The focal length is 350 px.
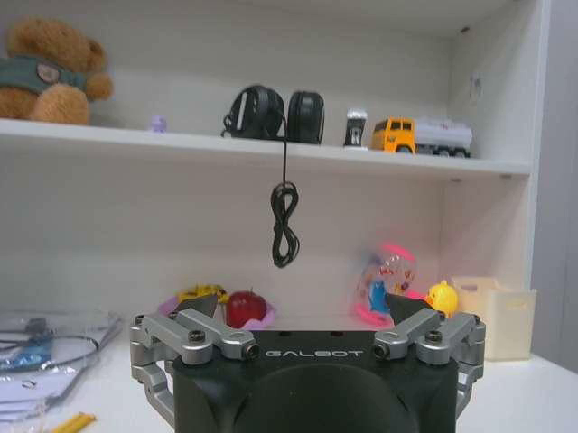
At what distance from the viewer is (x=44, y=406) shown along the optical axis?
40.9cm

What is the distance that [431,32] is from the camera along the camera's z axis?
32.06 inches

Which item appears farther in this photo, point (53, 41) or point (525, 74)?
point (525, 74)

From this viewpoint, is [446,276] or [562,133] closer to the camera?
[446,276]

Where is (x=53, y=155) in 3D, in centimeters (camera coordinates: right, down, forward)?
(-43.5, -12.1, 66.2)

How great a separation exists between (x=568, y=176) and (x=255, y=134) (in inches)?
38.44

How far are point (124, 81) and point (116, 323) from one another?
18.73 inches

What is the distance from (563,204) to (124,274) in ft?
3.856

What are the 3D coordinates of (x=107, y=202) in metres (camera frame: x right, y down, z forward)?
(-0.352, -0.034, 0.700)

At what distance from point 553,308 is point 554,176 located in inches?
14.94

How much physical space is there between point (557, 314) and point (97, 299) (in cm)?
121.0

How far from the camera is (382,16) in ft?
2.493

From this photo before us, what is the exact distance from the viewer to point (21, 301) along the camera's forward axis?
0.677m

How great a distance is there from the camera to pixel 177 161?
700 mm

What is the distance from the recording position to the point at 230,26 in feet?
2.411

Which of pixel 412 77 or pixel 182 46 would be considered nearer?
pixel 182 46

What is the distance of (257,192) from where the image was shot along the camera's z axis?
765 mm

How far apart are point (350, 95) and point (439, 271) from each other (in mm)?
477

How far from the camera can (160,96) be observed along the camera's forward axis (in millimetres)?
711

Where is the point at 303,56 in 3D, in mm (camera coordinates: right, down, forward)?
(43, -358, 773)

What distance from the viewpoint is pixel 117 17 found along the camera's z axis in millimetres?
685

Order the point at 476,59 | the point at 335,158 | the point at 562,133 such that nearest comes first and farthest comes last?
the point at 335,158 < the point at 476,59 < the point at 562,133

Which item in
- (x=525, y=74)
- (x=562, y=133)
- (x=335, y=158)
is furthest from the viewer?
(x=562, y=133)
